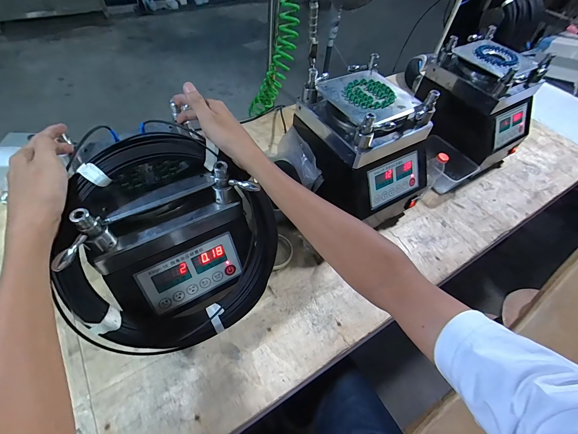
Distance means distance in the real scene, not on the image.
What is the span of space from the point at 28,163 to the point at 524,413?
1.696 feet

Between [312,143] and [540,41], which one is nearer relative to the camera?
[312,143]

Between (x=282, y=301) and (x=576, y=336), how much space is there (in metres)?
0.78

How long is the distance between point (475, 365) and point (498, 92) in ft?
2.39

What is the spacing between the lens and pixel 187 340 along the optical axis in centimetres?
43.0

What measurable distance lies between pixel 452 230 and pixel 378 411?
46.4 cm

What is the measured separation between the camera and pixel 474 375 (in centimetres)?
24.1

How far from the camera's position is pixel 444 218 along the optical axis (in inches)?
29.93

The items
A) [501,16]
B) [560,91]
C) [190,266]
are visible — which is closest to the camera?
[190,266]

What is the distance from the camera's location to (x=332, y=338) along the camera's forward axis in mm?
551

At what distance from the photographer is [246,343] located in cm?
53.6

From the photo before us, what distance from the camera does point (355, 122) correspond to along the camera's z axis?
1.809 ft

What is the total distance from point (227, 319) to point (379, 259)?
0.26 meters

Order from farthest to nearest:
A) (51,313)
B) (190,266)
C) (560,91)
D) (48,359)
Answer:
(560,91) > (190,266) > (51,313) > (48,359)

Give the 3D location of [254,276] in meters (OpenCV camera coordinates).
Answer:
(-0.058, 0.098, 0.464)

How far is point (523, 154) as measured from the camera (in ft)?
3.10

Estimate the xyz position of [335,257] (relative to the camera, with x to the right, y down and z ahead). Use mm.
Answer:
(61, 52, 365)

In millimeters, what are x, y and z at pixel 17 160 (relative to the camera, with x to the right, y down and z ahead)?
(-305, -63, 317)

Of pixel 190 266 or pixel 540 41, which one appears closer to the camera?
pixel 190 266

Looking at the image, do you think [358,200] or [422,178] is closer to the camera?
[358,200]

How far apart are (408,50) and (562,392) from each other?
5.655 ft

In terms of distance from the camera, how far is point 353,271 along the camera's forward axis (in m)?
0.35

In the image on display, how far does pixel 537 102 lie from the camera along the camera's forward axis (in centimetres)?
152.5
